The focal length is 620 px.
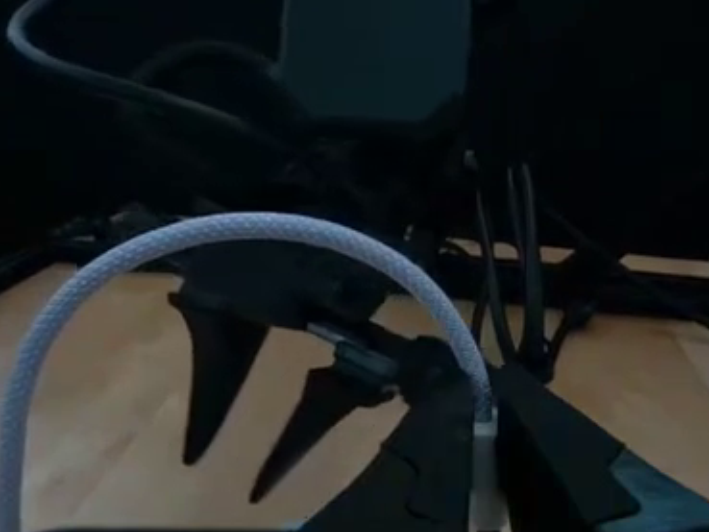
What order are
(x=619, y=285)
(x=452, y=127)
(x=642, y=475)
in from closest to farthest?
(x=642, y=475) < (x=452, y=127) < (x=619, y=285)

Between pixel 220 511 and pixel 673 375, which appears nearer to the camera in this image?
pixel 220 511

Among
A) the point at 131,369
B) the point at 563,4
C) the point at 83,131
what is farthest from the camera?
the point at 83,131

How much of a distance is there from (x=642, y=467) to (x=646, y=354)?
0.496 meters

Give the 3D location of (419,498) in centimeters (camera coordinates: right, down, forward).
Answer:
(0.7, 2.3, 6.1)

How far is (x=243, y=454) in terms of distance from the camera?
1.241 ft

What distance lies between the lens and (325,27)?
20.4 centimetres

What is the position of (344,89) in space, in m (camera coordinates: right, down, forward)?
(-0.003, -0.057, 0.203)

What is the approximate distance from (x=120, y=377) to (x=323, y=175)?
308mm

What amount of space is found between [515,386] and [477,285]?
20.22 inches

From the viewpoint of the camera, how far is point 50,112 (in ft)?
4.116

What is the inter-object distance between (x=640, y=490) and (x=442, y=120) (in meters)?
0.158

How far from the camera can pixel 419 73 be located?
0.663 feet

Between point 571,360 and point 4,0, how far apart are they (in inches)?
47.53

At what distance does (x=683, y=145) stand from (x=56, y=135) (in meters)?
1.150

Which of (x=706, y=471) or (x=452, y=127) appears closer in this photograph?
(x=452, y=127)

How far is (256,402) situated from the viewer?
0.429 meters

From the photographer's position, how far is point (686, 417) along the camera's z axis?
420 millimetres

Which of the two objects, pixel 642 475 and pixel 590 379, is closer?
pixel 642 475

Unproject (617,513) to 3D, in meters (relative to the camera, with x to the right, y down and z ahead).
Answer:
(0.025, 0.024, 0.056)

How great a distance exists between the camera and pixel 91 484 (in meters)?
0.353

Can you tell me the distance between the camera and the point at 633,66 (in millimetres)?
964

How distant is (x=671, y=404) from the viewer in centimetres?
43.6
